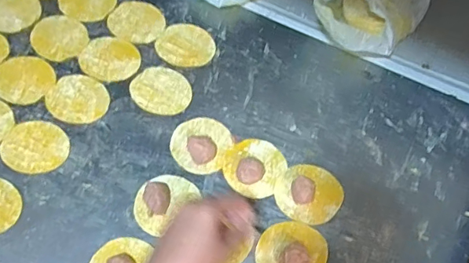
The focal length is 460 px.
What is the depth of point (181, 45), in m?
0.671
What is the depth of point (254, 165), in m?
0.576
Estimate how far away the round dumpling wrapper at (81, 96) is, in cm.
63.0
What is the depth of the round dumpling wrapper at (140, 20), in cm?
69.3
